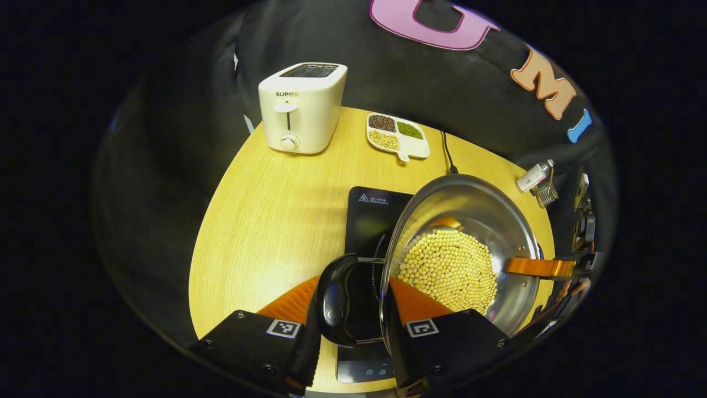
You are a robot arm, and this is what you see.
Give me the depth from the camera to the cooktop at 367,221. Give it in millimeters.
It's roughly 216 mm from the lens.
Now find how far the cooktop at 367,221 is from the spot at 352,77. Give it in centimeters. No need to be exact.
approx 42 cm
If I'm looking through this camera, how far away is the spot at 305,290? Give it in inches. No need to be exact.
Roughly 4 in.
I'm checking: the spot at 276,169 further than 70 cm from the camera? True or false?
False.
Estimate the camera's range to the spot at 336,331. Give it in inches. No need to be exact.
3 in, roughly.
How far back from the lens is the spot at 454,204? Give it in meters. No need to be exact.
That's 0.20 m.
